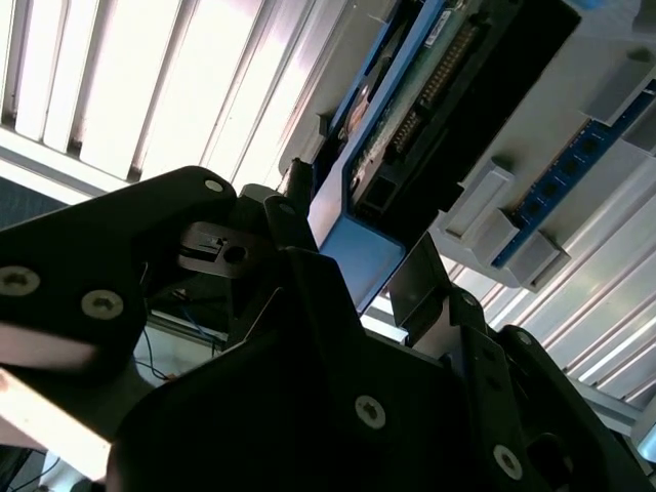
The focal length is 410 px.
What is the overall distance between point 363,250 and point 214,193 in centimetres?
4.3

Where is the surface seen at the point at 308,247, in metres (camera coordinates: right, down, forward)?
(-0.005, 0.001, 0.101)

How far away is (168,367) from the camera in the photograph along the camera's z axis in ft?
4.386

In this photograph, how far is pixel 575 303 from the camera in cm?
32.7

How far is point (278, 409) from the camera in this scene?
0.065 m

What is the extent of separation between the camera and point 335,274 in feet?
0.298

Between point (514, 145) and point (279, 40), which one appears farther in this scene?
point (514, 145)

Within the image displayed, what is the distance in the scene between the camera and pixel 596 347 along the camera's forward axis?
1.158 ft

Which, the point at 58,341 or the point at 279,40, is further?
the point at 279,40

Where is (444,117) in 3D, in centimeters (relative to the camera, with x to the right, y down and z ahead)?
(2.9, -3.1, 10.1)

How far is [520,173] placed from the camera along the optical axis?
0.262 meters

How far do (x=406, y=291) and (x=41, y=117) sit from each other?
0.252 meters

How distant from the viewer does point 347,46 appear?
0.742 ft

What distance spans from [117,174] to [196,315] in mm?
964

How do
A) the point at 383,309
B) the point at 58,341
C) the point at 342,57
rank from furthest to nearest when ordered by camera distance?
the point at 383,309 > the point at 342,57 > the point at 58,341

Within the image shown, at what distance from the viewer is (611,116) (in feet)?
0.731

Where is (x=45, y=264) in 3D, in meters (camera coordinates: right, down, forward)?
(-0.046, 0.003, 0.066)

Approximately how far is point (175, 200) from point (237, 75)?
0.171 m

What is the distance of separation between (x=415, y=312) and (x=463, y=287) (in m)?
0.204

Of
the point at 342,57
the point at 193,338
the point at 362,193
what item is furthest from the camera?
the point at 193,338

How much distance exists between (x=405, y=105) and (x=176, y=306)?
3.751 ft

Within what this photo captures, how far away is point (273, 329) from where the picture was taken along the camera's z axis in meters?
0.082

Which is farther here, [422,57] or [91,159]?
[91,159]
